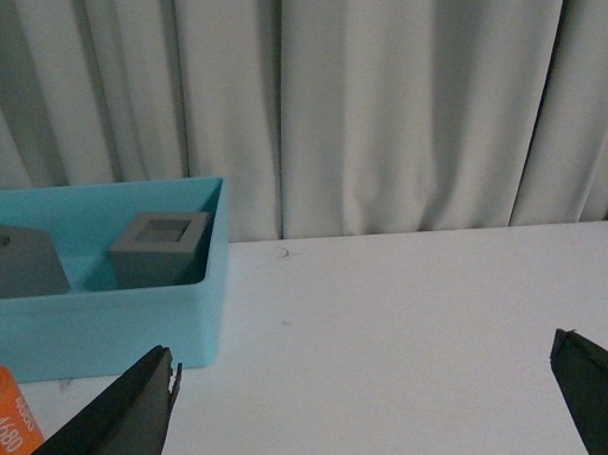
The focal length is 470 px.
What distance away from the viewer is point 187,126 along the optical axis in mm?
562

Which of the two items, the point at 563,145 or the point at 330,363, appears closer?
the point at 330,363

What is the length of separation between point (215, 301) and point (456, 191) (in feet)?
1.207

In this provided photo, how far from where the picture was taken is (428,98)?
1.913 feet

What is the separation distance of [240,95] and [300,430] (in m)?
0.368

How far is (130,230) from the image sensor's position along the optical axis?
0.518 meters

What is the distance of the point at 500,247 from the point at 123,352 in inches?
19.18

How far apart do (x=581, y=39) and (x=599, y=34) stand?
19mm

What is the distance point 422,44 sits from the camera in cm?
54.5

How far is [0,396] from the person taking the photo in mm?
324

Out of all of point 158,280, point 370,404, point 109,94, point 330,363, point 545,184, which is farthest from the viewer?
point 545,184

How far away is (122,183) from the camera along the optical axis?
582 millimetres

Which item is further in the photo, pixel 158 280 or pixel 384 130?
pixel 384 130

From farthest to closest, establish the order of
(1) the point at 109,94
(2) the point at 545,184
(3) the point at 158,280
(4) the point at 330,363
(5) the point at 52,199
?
(2) the point at 545,184 → (5) the point at 52,199 → (1) the point at 109,94 → (3) the point at 158,280 → (4) the point at 330,363

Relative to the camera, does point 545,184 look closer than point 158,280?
No

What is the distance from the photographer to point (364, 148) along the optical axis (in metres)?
0.608

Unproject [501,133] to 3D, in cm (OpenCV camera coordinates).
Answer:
(24.9, -11.9, 59.6)

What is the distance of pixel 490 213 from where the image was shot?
0.669 meters

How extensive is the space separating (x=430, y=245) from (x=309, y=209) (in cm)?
17.3

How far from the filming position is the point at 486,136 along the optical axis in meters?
0.601

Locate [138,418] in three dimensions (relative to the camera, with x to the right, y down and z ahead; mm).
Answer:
(-29, 34, 82)

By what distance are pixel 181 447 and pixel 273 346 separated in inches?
5.32

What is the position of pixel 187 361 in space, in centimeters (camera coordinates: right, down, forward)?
(-11.2, 13.0, 44.9)
